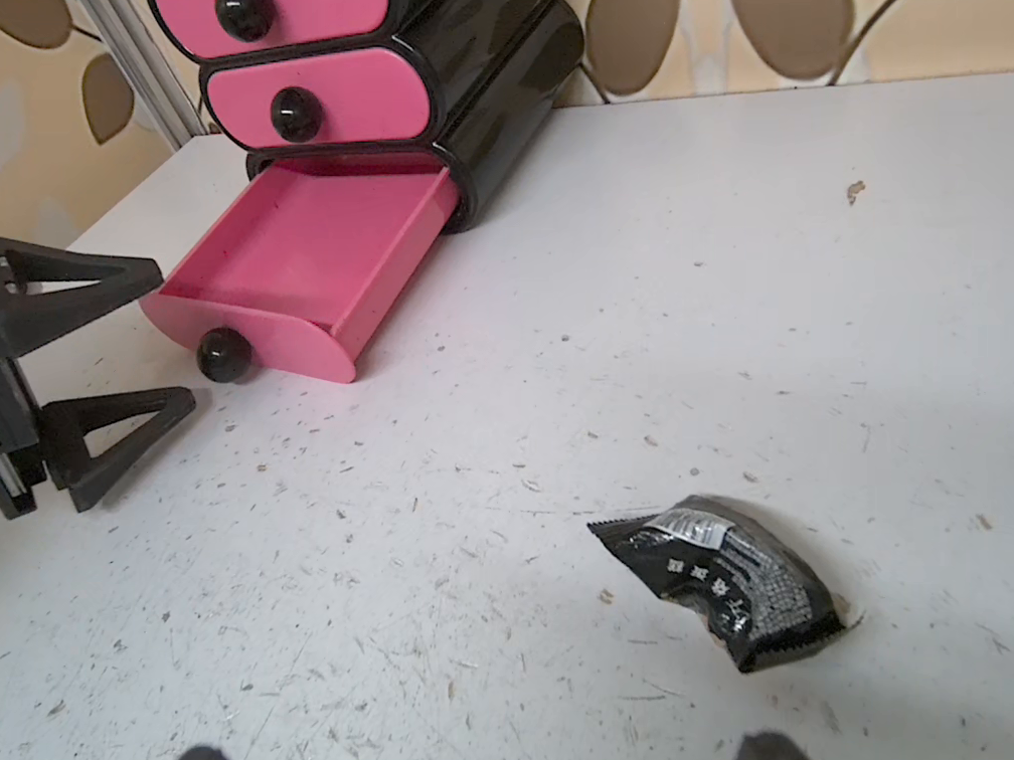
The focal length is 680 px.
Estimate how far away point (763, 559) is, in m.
0.214
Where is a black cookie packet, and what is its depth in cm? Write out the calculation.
Location: (701, 553)
Endpoints: (690, 608), (763, 526)
Size in the image = sqrt((763 - 690)**2 + (608 - 526)**2) = 110 px
Physical size ~ 3.6 cm
Depth = focal length * physical size / size in the image = 680 * 3.6 / 110 = 22.3 cm
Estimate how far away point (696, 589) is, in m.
0.229
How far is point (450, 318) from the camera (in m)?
0.400
